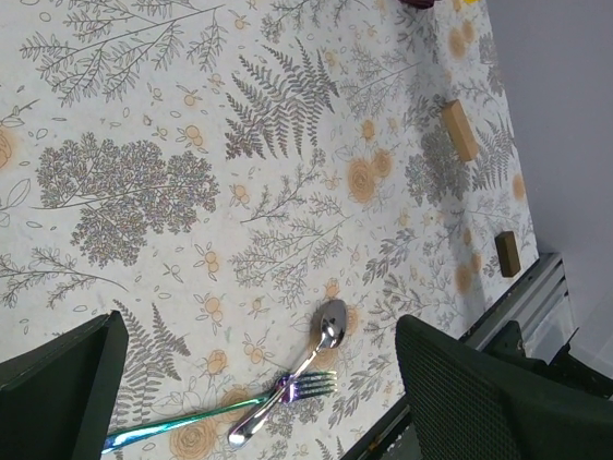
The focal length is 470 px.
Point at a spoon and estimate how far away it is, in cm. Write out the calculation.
Position in the image: (334, 321)
Edges: (240, 446), (345, 306)
Apparent size = sqrt((345 - 240)^2 + (446 - 306)^2) = 175 px
Physical size ≈ 16.0 cm
Distance = focal length * physical size / apparent size = 470 * 16.0 / 175 = 43.0 cm
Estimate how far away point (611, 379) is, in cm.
48.3
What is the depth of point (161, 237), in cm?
33.8
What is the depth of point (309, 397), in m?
0.422
